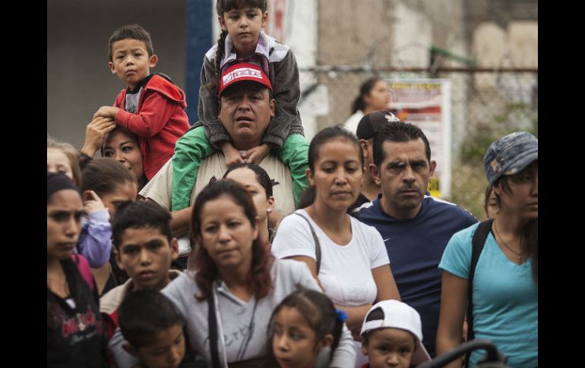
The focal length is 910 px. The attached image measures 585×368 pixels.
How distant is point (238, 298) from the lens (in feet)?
11.3

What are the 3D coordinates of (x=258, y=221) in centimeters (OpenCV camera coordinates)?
(-14, 15, 367)

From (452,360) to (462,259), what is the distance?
2.70 ft

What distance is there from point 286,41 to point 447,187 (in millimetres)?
2709

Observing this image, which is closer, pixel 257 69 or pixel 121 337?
pixel 121 337

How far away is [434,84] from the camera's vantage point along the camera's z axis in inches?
424

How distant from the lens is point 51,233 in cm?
322

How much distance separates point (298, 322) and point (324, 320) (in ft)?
0.36

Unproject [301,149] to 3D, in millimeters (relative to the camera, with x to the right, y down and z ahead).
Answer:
(48, -176, 4555)

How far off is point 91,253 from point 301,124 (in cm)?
158

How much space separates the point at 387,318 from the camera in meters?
3.74

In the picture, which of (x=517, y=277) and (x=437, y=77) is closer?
(x=517, y=277)

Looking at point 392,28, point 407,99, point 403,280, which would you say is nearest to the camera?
point 403,280

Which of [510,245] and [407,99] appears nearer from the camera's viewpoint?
[510,245]

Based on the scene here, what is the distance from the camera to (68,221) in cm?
327

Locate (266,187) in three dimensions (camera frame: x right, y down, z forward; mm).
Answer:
(-124, 18, 4281)

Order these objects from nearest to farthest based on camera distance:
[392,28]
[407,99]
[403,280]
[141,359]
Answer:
[141,359] → [403,280] → [407,99] → [392,28]

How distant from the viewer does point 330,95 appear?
42.9 ft

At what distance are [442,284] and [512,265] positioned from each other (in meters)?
0.33

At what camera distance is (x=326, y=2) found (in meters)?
13.5

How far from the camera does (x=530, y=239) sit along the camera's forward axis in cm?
379

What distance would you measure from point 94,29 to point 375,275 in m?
6.70

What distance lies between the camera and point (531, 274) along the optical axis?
12.2 ft
